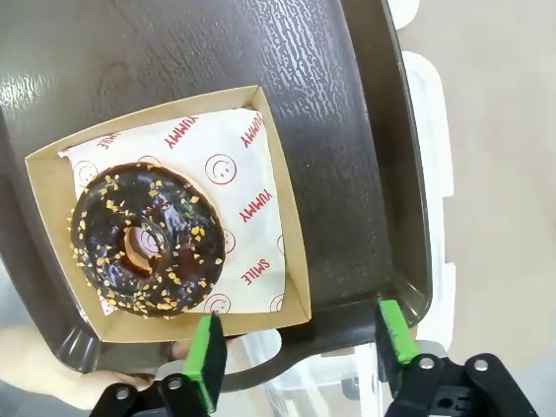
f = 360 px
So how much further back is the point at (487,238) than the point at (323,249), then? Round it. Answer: about 20 cm
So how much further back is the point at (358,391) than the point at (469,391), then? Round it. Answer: about 43 cm
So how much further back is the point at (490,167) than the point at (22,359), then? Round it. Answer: about 12 cm
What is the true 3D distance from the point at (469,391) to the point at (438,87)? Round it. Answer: about 36 cm
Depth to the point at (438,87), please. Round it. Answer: about 37 cm
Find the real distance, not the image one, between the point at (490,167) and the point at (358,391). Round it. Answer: about 39 cm
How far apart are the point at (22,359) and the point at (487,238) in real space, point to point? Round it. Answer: about 62 cm
